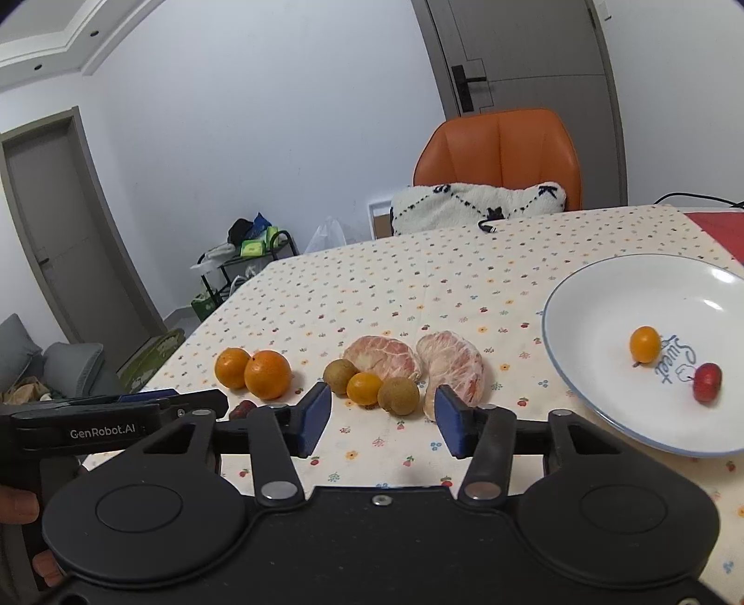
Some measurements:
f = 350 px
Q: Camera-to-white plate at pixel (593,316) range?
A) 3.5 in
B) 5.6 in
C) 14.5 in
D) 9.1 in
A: D
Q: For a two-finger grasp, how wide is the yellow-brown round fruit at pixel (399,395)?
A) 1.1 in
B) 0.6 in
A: A
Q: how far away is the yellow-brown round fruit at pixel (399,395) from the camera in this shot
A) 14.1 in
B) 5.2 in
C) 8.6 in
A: C
